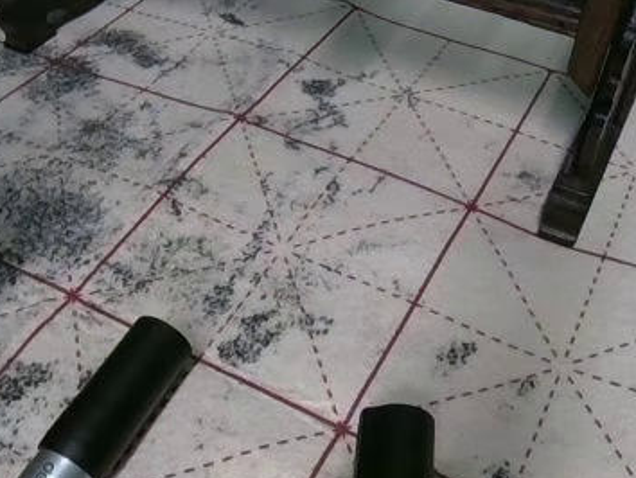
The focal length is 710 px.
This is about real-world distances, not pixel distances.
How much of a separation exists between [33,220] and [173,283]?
62 millimetres

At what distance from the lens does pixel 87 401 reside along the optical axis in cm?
18.8

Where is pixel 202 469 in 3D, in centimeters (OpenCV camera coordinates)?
(-3.2, 6.3, 19.1)

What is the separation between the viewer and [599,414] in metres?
0.196

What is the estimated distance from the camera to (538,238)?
0.800ft

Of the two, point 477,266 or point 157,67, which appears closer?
point 477,266

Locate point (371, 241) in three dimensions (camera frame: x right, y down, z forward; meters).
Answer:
(0.019, 0.001, 0.246)

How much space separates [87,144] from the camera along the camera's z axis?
0.940ft

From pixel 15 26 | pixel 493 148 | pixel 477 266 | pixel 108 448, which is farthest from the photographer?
pixel 15 26

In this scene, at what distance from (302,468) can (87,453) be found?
0.056 metres

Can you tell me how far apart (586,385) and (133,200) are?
0.169m

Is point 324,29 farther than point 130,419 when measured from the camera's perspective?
Yes

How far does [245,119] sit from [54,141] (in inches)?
2.97

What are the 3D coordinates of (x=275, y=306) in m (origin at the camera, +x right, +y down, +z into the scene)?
(-0.013, 0.022, 0.228)

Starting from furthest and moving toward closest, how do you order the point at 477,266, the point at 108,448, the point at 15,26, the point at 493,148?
the point at 15,26 → the point at 493,148 → the point at 477,266 → the point at 108,448

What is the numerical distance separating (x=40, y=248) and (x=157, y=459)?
0.311 ft

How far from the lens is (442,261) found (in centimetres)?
23.8

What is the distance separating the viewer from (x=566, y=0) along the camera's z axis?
241 millimetres

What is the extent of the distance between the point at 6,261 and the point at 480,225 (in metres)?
0.164

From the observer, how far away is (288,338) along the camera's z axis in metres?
0.219

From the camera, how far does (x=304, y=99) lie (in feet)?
0.989

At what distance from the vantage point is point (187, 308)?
0.229 metres
